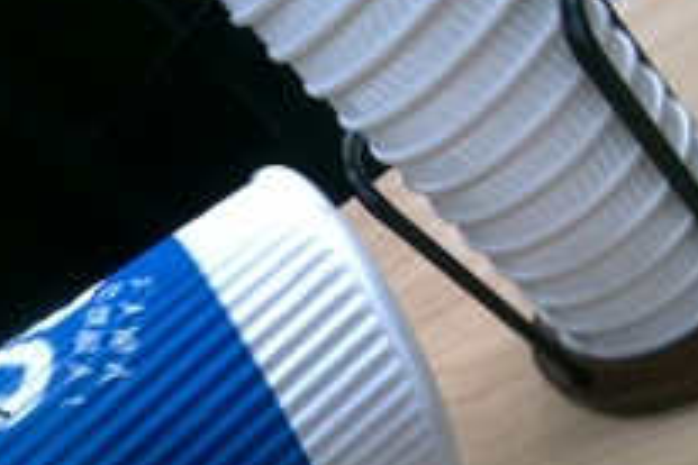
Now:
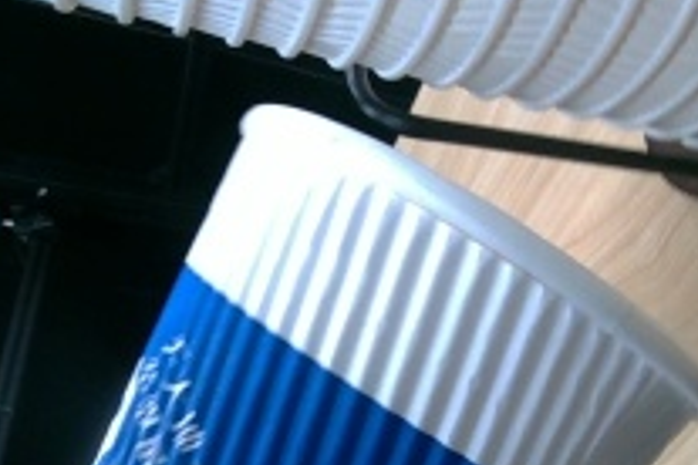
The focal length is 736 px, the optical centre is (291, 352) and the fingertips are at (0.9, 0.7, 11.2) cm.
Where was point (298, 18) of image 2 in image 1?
[343, 71]
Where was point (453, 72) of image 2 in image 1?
[432, 184]
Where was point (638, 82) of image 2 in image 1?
[555, 272]
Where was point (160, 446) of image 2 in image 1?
[97, 339]
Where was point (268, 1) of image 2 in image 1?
[329, 43]
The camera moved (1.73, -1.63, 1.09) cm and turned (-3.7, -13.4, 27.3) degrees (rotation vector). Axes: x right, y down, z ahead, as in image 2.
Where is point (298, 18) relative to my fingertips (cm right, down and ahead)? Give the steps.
In image 1: (343, 71)
Lens distortion: small
With the camera's turn undone = (343, 71) rotated by (3.7, 13.4, -27.3) degrees = (363, -24)
Parallax in x = 363 - 298 = 65 px
Pixels from centre = 363 - 291 = 72 px
Depth = (focal length · move right - pixels from centre · move ahead) / parallax = (736 · 1.73 - 72 · 1.09) / 65 = (1273.28 - 78.48) / 65 = 1194.8 / 65 = 18.4 cm
Right of the camera = (x - centre x) · depth / focal length = (298 - 291) · 18.4 / 736 = 0.2 cm
Down from the camera = (y - centre y) · depth / focal length = (18 - 352) · 18.4 / 736 = -8.3 cm
From the fingertips = (right, down, depth) - fingertips = (0.2, -8.3, 18.4) - (0.9, 0.7, 11.2) = (-0.7, -9.0, 7.2) cm
Between the fingers? no
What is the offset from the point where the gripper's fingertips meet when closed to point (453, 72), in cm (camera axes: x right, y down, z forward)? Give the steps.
In image 1: (432, 184)
Lens distortion: small
With the camera's turn undone = (432, 184) rotated by (3.7, 13.4, -27.3) degrees = (504, 30)
Parallax in x = 504 - 453 = 51 px
Pixels from centre = 504 - 291 = 213 px
Depth = (focal length · move right - pixels from centre · move ahead) / parallax = (736 · 1.73 - 213 · 1.09) / 51 = (1273.28 - 232.17) / 51 = 1041.11 / 51 = 20.4 cm
Right of the camera = (x - centre x) · depth / focal length = (453 - 291) · 20.4 / 736 = 4.5 cm
Down from the camera = (y - centre y) · depth / focal length = (72 - 352) · 20.4 / 736 = -7.8 cm
From the fingertips = (right, down, depth) - fingertips = (4.5, -7.8, 20.4) - (0.9, 0.7, 11.2) = (3.6, -8.5, 9.2) cm
Between the fingers? no
